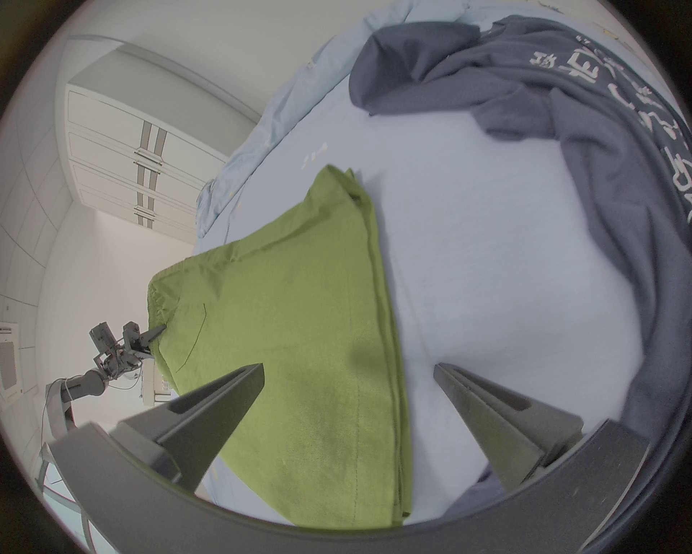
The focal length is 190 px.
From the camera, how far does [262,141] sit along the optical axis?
0.415 m

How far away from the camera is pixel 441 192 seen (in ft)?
0.347

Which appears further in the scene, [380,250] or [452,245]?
[380,250]

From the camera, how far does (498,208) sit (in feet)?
0.265

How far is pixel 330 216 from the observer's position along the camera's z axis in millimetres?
150

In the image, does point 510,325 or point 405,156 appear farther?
point 405,156

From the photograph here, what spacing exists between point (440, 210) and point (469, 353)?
0.269 ft

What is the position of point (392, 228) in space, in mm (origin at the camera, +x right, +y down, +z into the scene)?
(32, -33, 122)

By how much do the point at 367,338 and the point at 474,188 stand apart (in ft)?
0.364

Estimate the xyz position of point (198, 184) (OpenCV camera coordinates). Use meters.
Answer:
(-1.109, -0.701, 1.086)

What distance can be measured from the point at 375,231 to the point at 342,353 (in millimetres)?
83

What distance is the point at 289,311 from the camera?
152 mm

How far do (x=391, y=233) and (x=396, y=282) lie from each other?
0.035 m

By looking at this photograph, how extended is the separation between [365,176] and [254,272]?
161 mm

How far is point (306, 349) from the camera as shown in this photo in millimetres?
129

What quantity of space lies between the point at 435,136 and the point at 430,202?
2.64 inches

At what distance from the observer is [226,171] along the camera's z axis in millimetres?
562

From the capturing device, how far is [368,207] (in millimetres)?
133

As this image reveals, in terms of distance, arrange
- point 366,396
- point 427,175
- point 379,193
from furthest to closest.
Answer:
point 379,193
point 427,175
point 366,396

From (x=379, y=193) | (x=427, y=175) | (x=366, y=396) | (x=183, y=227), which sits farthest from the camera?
(x=183, y=227)

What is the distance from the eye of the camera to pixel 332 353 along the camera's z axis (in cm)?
11.5

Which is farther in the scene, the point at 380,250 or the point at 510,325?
the point at 380,250

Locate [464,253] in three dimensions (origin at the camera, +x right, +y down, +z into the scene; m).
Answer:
(0.064, -0.013, 0.089)
